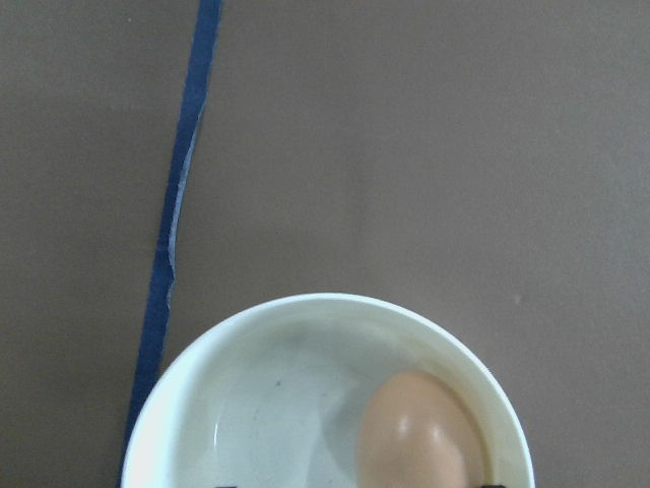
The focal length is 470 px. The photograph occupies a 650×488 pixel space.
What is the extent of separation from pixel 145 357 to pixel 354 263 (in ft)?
0.304

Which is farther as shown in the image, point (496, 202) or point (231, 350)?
point (496, 202)

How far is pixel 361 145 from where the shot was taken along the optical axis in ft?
0.637

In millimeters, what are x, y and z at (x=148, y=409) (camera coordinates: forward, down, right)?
(156, 54, -58)

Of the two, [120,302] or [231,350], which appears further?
[120,302]

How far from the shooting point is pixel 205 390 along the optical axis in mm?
171

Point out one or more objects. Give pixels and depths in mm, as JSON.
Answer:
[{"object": "round white bowl", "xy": [306, 306], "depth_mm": 168}]

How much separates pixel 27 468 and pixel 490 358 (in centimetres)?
19.1

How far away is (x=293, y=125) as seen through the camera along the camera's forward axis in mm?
195

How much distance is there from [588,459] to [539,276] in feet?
0.243

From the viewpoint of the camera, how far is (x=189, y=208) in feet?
0.636

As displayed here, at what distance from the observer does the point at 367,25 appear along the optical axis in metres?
0.197

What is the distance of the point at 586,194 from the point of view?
191mm

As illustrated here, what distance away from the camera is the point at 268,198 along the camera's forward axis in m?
0.194

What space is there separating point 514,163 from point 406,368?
9.4cm

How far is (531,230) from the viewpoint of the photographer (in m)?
0.191

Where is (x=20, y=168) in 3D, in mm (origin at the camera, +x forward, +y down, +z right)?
(196, -33, -127)

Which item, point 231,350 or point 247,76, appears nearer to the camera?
point 231,350
